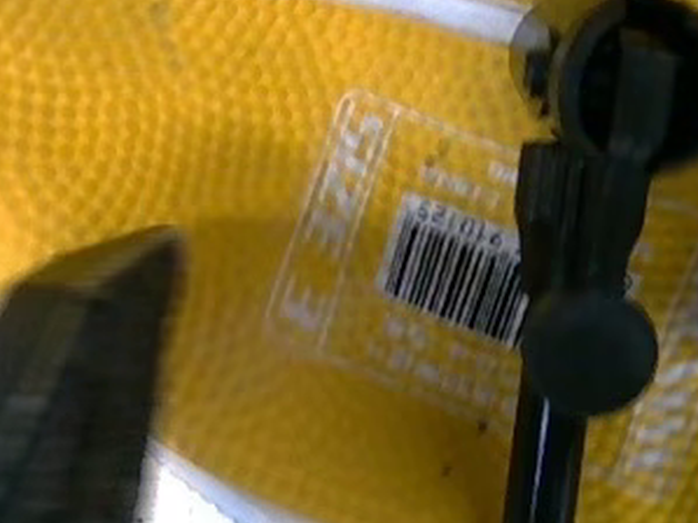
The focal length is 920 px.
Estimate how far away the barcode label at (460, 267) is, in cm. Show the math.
True size ~ 1.3 cm
Edge pixels: (441, 318), (479, 218)
Apparent size = sqrt((479 - 441)**2 + (318 - 218)**2) = 107 px
Depth = focal length * true size / apparent size = 920 * 1.3 / 107 = 11.2 cm
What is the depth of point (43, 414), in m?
0.068
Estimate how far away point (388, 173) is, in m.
0.109
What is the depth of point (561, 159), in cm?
9.5
